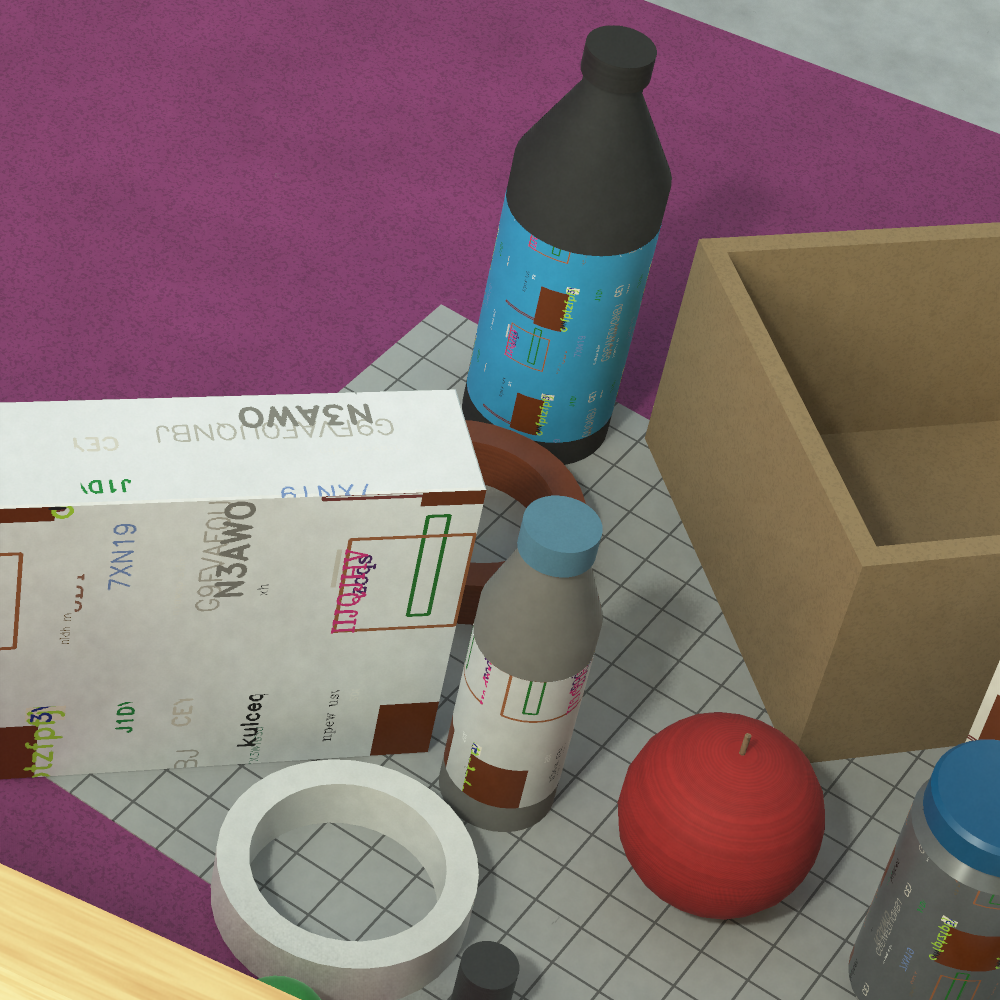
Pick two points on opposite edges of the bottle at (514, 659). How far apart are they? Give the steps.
Physical span ≈ 4.7 cm
Edges: (468, 648), (587, 678)
Span in pixels = √((587 − 468)² + (678 − 648)²) = 123 px
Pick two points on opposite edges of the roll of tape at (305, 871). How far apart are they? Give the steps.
Physical span ≈ 10.0 cm
Edges: (216, 849), (471, 912)
Span in pixels = √((471 − 216)² + (912 − 849)²) = 263 px
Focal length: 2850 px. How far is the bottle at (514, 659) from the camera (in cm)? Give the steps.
Distance = focal length × physical span ÷ span in pixels = 2850 × 4.7 ÷ 123 = 108.9 cm
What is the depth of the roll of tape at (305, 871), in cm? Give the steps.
Distance = focal length × physical span ÷ span in pixels = 2850 × 10.0 ÷ 263 = 108.4 cm
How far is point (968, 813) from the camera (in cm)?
102.7
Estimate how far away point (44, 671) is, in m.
1.079
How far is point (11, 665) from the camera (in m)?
1.073
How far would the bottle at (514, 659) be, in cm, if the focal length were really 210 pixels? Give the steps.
Distance = focal length × physical span ÷ span in pixels = 210 × 4.7 ÷ 123 = 8.0 cm
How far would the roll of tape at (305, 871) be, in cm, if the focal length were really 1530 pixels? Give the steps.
Distance = focal length × physical span ÷ span in pixels = 1530 × 10.0 ÷ 263 = 58.2 cm
